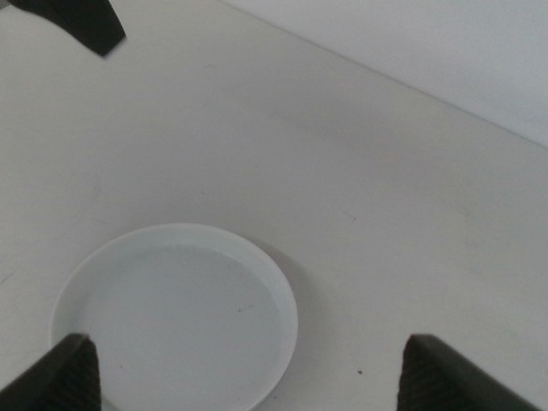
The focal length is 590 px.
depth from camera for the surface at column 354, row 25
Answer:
727 mm.
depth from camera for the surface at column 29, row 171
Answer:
565 mm.
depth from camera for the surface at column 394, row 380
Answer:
450 mm.
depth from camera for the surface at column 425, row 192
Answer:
582 mm.
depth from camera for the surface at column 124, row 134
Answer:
610 mm.
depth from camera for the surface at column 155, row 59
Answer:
704 mm.
